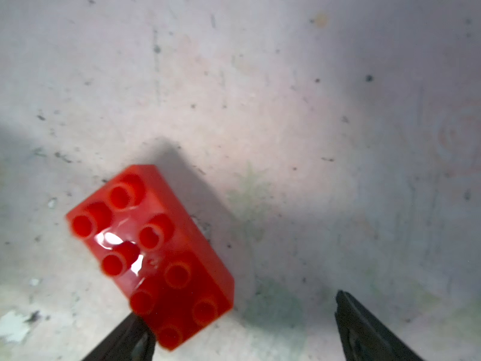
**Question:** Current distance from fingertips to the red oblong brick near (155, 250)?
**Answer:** 4.9 centimetres

